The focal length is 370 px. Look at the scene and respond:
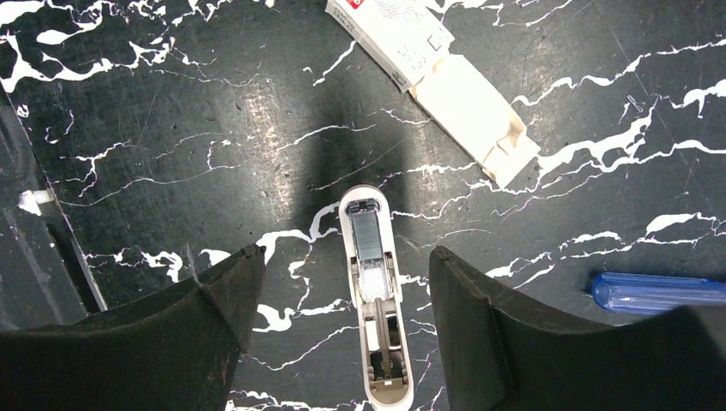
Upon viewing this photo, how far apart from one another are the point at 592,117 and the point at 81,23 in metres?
0.265

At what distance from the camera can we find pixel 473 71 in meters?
0.175

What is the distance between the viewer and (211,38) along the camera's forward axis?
0.184 m

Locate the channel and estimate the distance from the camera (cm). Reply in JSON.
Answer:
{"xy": [374, 291], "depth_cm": 20.1}

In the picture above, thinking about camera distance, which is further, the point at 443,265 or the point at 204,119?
the point at 204,119

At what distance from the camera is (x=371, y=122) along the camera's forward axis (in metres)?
0.196

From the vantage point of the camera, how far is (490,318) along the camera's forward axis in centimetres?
7.8

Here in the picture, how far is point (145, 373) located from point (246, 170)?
147mm

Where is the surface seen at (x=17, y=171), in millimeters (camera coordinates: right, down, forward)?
(-194, -21, 205)

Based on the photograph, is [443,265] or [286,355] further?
[286,355]

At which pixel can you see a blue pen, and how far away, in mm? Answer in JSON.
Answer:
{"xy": [655, 291], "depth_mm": 208}

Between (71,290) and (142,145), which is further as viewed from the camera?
(71,290)

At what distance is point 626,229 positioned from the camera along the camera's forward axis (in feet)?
0.705

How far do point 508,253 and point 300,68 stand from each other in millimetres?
156

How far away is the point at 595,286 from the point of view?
8.61 inches

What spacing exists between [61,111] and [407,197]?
7.46 inches

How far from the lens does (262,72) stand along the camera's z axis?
18.9cm

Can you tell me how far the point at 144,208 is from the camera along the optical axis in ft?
0.685

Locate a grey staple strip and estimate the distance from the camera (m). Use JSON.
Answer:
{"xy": [366, 231], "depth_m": 0.197}

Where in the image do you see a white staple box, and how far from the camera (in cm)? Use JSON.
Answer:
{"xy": [402, 34], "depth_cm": 16.5}

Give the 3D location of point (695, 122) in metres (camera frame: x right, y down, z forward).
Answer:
(0.179, -0.047, 0.198)
